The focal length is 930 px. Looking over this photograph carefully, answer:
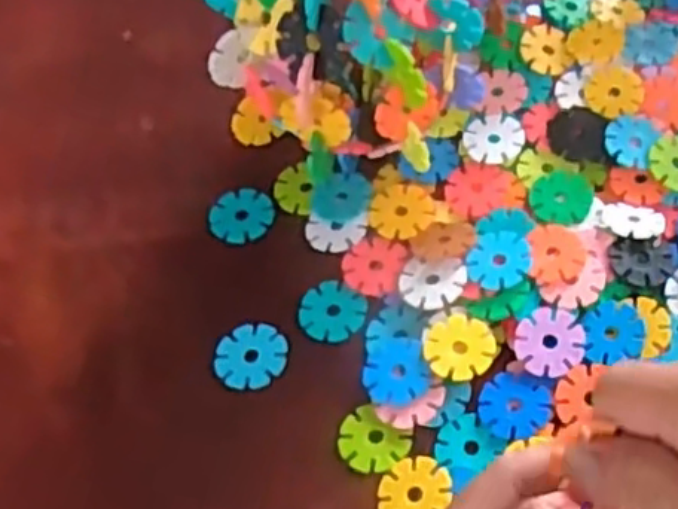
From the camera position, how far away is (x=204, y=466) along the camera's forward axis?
0.424 m

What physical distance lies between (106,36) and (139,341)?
0.663 feet

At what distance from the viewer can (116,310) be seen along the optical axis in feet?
1.544

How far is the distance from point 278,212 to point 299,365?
0.086 meters

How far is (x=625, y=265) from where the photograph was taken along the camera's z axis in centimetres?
42.6

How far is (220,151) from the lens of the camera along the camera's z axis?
1.687ft

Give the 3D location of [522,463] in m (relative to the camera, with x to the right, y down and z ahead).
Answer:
(0.057, 0.064, 0.281)

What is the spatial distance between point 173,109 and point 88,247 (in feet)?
0.311

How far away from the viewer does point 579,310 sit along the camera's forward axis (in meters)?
0.417

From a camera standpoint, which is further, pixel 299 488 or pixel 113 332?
pixel 113 332

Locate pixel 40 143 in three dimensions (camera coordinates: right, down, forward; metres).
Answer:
(-0.149, -0.057, 0.533)

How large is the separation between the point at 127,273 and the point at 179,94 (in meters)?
0.116

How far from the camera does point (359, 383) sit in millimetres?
431

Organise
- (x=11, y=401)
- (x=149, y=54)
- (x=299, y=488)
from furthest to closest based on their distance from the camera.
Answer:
1. (x=149, y=54)
2. (x=11, y=401)
3. (x=299, y=488)

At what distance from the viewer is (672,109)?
0.468m

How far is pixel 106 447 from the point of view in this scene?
1.422 ft

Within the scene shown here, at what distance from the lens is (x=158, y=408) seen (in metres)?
0.441

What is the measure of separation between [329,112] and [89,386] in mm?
163

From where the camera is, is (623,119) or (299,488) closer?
(299,488)

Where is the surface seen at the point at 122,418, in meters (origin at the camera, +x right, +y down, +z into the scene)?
(-0.091, 0.073, 0.442)

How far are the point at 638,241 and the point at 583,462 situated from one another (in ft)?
0.668

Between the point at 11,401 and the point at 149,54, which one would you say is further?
the point at 149,54

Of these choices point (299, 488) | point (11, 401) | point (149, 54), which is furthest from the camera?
point (149, 54)
